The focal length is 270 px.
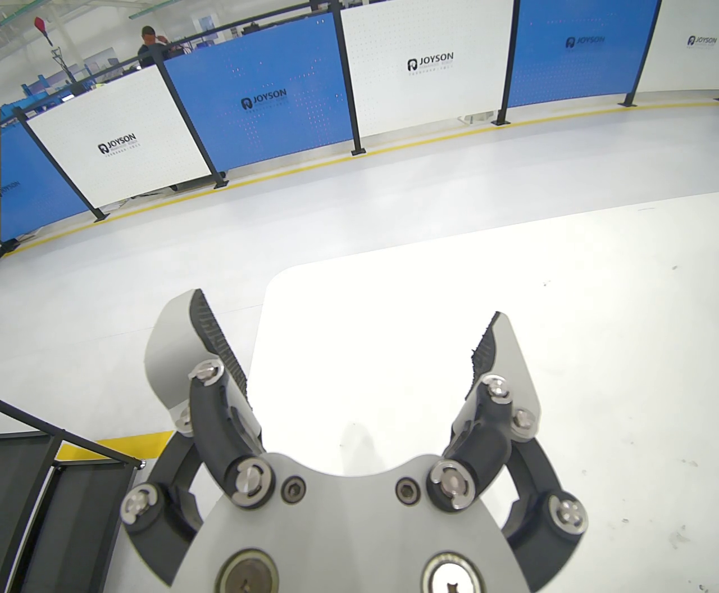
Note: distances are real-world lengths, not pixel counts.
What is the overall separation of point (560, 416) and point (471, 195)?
183.2 centimetres

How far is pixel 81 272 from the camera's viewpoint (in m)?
1.99

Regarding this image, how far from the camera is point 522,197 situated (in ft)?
5.41

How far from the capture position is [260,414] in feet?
0.96

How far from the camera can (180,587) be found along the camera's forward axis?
4.5 cm

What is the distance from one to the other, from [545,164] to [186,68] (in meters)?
2.83

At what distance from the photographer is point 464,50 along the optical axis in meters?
2.11

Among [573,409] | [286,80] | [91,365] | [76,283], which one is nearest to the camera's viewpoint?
[573,409]

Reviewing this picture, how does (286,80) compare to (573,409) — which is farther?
(286,80)

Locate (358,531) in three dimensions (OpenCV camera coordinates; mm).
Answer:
(2, 46, 52)

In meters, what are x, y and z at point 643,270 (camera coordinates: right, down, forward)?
(0.382, -0.043, 0.323)

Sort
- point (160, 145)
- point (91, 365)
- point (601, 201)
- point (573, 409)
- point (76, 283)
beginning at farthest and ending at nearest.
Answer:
point (160, 145) > point (76, 283) > point (601, 201) > point (91, 365) > point (573, 409)

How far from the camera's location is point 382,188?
2011mm

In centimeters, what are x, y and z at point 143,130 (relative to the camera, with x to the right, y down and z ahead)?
(-178.4, -149.8, 218.8)

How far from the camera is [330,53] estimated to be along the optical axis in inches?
79.90

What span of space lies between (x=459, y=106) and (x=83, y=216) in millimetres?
4023

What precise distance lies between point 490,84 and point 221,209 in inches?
104.34

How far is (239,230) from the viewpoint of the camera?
194.2cm

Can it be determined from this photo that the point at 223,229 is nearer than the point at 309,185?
Yes

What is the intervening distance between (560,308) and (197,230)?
2.34 metres

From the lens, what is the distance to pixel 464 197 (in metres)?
1.74

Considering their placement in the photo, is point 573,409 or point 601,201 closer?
point 573,409

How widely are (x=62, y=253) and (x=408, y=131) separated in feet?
11.40
